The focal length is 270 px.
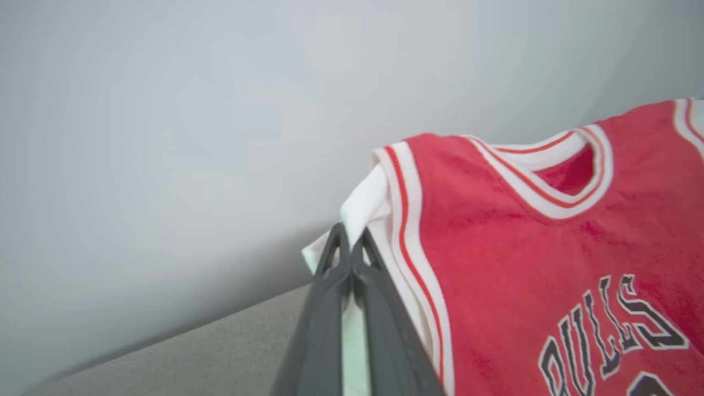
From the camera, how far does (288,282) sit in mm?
372

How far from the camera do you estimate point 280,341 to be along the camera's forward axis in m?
0.24

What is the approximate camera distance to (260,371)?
221 millimetres

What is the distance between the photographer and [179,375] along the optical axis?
22.0 centimetres

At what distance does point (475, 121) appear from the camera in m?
0.33

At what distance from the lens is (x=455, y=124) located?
33.1 centimetres

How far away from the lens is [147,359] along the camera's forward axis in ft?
0.76

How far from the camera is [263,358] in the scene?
0.23 meters

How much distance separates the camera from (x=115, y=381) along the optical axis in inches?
8.51
